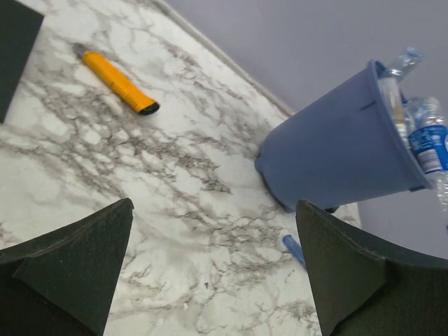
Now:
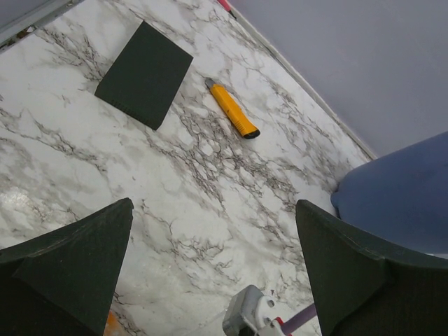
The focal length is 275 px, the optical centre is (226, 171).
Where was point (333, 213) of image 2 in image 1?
[260, 180]
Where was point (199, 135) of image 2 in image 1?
[76, 120]
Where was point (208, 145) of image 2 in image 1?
[92, 132]
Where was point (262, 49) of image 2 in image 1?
[148, 4]
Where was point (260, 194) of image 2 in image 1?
[173, 177]
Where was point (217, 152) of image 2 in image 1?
[107, 138]
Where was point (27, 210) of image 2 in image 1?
out of view
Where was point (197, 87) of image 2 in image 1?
[63, 57]
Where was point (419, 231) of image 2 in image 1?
[343, 182]
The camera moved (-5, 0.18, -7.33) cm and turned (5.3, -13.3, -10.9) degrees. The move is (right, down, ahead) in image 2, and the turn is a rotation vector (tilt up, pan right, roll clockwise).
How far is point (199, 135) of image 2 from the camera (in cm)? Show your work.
In image 1: (76, 120)
Lens distortion: small
With the camera's turn undone = (76, 120) rotated by (-5.3, 13.3, 10.9) degrees = (160, 130)
Shift in x = 160 - 199 = -39 px
Pixels from centre = 160 - 226 = -66 px
Depth = (focal length × move right - pixels from centre × move ahead) / shift = (275 × (-5) - (-66) × (-7.33)) / (-39) = (-1375 - 483.78) / (-39) = -1858.78 / (-39) = 47.7 cm
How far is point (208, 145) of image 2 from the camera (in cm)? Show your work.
In image 1: (92, 132)
Lens distortion: small
With the camera's turn undone = (92, 132) rotated by (-5.3, 13.3, 10.9) degrees = (171, 143)
Shift in x = 171 - 208 = -37 px
Pixels from centre = 171 - 226 = -55 px
Depth = (focal length × move right - pixels from centre × move ahead) / shift = (275 × (-5) - (-55) × (-7.33)) / (-37) = (-1375 - 403.15) / (-37) = -1778.15 / (-37) = 48.1 cm
